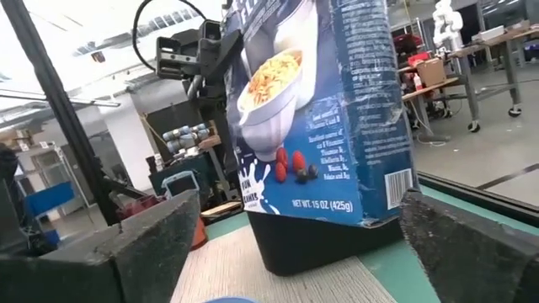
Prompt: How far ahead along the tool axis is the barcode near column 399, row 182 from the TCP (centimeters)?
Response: Something like 6.9 cm.

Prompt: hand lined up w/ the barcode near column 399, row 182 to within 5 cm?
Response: No.

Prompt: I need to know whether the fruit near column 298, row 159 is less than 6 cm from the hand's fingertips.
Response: No.

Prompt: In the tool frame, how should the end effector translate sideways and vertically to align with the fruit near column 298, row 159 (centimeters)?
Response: The gripper should go 1.5 cm right and 3.6 cm down.

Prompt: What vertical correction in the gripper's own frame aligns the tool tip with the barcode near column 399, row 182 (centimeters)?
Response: It's 2.7 cm down.

